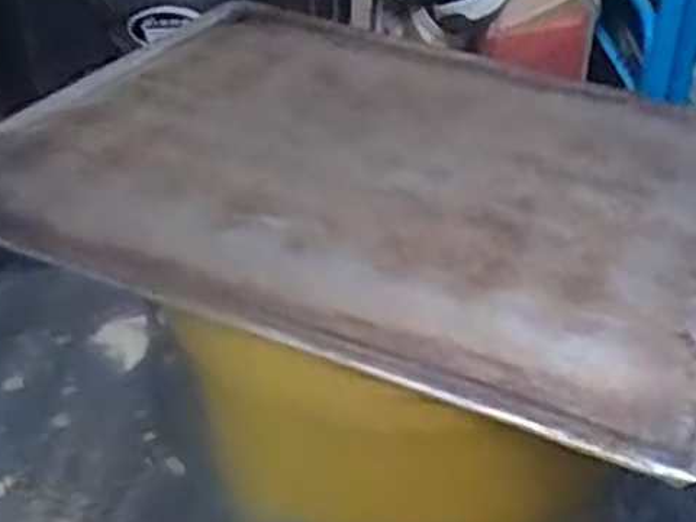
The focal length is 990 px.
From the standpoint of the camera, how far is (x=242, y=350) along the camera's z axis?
0.463m

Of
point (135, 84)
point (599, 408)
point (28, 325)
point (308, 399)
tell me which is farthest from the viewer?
point (28, 325)

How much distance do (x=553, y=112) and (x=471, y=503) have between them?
10.43 inches

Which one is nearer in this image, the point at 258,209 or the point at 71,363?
the point at 258,209

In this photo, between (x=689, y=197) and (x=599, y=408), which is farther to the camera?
(x=689, y=197)

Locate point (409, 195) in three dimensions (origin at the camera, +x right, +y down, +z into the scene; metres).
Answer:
(0.034, -0.036, 0.541)

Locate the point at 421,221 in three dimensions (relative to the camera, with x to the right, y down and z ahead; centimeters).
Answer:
(3.8, -2.1, 51.5)

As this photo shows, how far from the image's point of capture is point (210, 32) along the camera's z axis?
2.376 feet

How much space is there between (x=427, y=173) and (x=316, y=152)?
65 mm

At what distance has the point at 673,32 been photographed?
0.823 metres

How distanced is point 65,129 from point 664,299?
0.359 m

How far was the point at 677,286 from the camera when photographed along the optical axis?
18.42 inches

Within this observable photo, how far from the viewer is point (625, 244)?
495 mm

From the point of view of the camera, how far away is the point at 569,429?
1.271 feet

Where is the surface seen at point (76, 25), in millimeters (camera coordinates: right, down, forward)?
(-268, -233, 1034)

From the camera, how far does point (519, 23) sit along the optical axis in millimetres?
894

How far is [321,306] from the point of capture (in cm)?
45.9

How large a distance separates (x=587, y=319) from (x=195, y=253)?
7.55 inches

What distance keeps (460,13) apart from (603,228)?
0.438 metres

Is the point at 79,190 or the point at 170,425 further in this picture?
the point at 170,425

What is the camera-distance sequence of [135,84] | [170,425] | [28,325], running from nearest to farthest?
[135,84] → [170,425] → [28,325]

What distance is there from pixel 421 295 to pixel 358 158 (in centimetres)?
13.3

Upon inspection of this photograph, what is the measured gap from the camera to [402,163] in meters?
0.565
